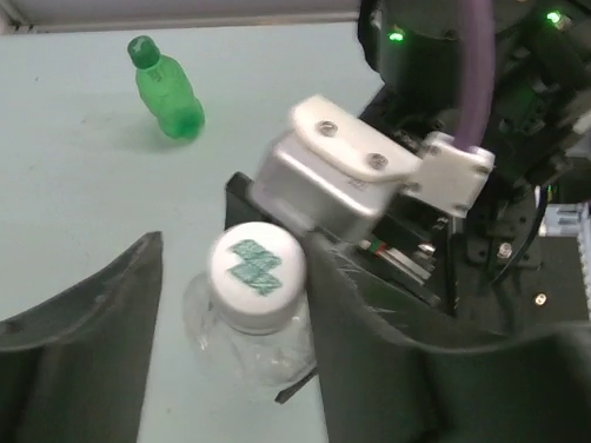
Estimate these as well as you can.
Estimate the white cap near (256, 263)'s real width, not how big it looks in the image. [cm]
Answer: Just about 2.8 centimetres.
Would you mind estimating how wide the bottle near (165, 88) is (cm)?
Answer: 5.8 centimetres, roughly.
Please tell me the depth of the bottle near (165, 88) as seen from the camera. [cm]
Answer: That's 53.6 centimetres.
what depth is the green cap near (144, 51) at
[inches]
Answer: Roughly 19.1 inches.
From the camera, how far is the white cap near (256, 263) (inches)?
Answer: 5.3 inches, roughly.
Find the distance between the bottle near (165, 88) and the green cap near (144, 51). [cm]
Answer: Roughly 6.0 centimetres.
